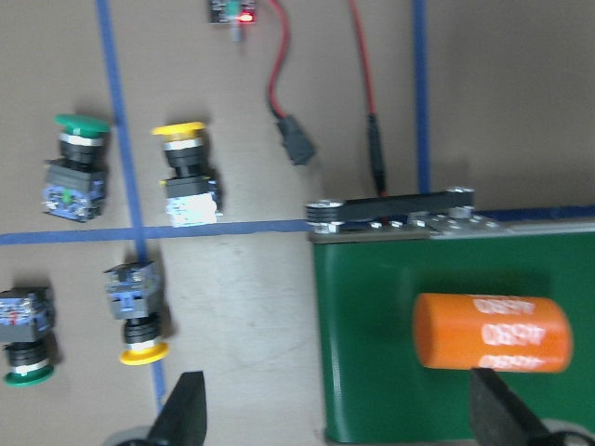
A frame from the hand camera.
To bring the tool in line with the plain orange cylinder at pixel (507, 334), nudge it right.
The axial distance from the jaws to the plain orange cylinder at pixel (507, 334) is 8.4 centimeters.
